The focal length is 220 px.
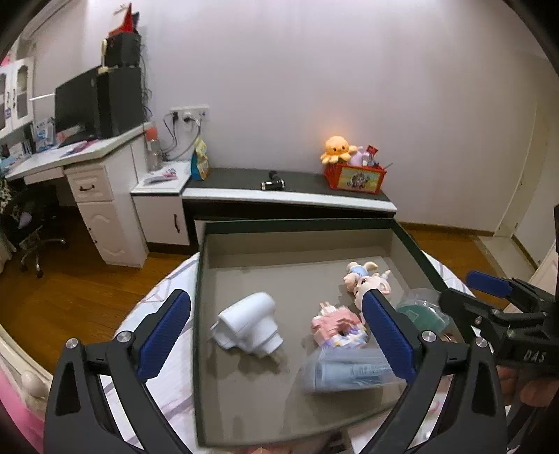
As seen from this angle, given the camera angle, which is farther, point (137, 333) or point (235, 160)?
point (235, 160)

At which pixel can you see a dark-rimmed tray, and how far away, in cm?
(297, 225), 27.7 cm

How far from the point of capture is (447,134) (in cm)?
111.9

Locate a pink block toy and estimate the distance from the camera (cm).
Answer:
(337, 326), 18.3 cm

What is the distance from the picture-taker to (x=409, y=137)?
1.170m

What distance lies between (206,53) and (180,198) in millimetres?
832

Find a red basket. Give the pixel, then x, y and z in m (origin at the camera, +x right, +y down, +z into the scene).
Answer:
(354, 177), at (0.454, -0.293, 1.134)

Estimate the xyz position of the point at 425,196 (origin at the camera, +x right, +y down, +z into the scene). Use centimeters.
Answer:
(126.5, -28.0, 146.5)

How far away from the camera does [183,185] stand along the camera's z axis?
39.62 inches

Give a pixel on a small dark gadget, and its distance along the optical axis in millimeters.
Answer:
(273, 183), 1075 millimeters

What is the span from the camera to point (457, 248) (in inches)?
60.06

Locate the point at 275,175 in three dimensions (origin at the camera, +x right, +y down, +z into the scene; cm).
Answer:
(0.8, -30.1, 116.2)

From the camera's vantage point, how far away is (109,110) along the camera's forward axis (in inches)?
27.25

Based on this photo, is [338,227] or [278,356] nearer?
[278,356]

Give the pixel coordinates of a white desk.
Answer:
(70, 157)

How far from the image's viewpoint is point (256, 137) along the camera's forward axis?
118.4 cm

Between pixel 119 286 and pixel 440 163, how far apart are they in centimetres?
237.0

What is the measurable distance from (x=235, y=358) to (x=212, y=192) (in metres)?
0.940

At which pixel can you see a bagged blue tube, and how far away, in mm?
[345, 372], 123 mm

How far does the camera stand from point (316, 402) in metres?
0.146

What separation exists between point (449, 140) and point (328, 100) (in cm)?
104.5

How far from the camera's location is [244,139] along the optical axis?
1.187m
